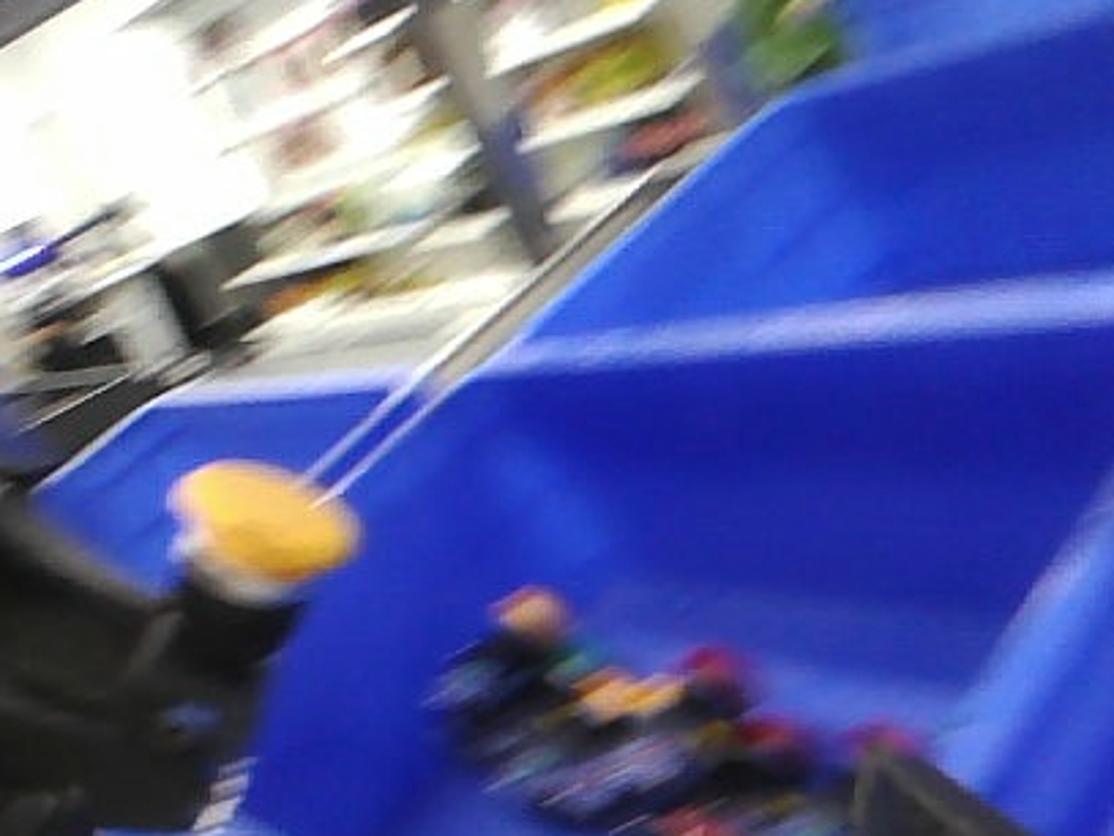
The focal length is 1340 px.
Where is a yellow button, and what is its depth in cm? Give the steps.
Position in the image: (258, 517)
Endpoints: (180, 479), (344, 560)
Span in pixels = √((344 − 180)² + (560 − 479)²) = 183 px
Actual span ≈ 3.8 cm
Depth = focal length × actual span / span in pixels = 1340 × 3.8 / 183 = 27.8 cm
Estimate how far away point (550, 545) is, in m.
0.777
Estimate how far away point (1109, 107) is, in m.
0.750
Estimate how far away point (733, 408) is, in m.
0.618
